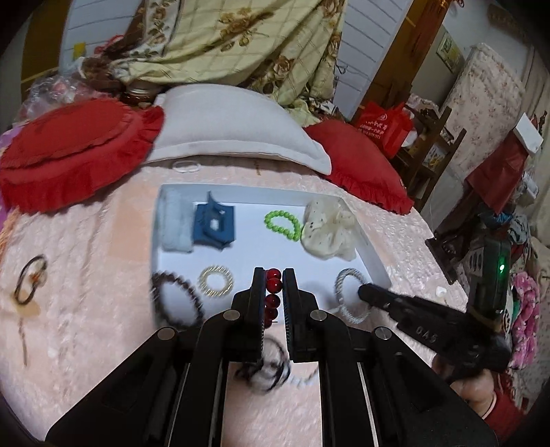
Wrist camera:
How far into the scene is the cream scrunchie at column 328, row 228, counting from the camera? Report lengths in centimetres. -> 32.8 centimeters, roughly.
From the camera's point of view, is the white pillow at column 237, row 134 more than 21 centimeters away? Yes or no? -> Yes
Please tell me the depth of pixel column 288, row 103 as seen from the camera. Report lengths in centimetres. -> It's 89.3 centimeters away.
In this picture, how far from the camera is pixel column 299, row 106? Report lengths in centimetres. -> Close to 92.2 centimeters.
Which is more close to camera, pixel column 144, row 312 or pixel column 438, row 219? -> Pretty sure it's pixel column 144, row 312.
